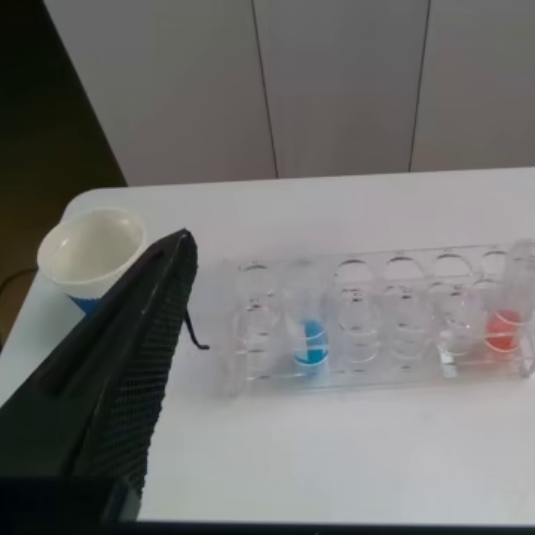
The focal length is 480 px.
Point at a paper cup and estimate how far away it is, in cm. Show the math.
Position in the image: (95, 244)
Opposite edges: (58, 284), (123, 211)
Span in the image = √((123 - 58)² + (284 - 211)²) = 98 px
Actual span ≈ 7.1 cm
Distance = focal length · actual span / span in the image = 480 · 7.1 / 98 = 34.8 cm
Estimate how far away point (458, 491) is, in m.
0.32
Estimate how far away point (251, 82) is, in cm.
116.8
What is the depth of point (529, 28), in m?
0.94
